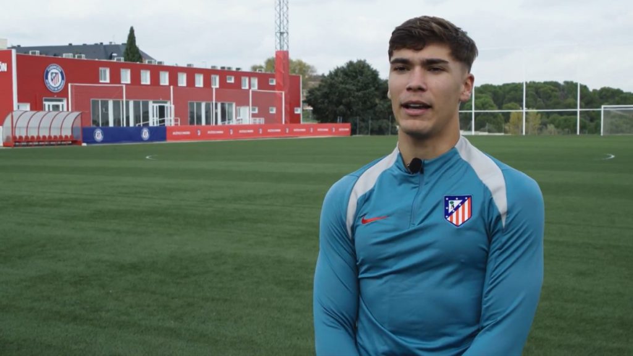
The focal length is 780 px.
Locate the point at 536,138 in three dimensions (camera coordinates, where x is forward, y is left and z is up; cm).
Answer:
(4641, -1313, 235)

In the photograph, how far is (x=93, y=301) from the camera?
6.54 meters

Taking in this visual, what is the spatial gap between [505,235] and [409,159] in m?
0.37

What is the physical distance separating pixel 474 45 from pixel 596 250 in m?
6.93

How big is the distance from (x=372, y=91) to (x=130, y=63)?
2223cm

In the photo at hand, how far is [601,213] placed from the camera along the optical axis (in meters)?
11.7

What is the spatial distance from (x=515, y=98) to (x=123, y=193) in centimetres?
5136

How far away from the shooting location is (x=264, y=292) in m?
6.86

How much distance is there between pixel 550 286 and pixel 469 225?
505 centimetres

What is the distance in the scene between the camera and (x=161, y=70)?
65875 millimetres

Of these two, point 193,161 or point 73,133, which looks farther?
point 73,133

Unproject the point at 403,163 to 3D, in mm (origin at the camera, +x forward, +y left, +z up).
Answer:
(2428, -273, 45)

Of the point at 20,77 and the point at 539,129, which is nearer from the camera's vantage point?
the point at 20,77

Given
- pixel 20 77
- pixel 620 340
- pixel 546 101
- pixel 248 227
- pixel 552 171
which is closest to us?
pixel 620 340

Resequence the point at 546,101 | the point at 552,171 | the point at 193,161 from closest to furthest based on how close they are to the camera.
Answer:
1. the point at 552,171
2. the point at 193,161
3. the point at 546,101

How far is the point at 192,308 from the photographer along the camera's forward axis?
633 cm

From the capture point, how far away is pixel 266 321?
19.5ft

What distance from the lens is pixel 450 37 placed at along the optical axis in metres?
2.33

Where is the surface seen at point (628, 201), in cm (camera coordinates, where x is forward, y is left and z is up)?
(1316, -529, -40)

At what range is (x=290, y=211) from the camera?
12.2m

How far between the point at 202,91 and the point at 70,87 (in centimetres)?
1213

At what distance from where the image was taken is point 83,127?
133ft

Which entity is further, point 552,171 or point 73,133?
point 73,133
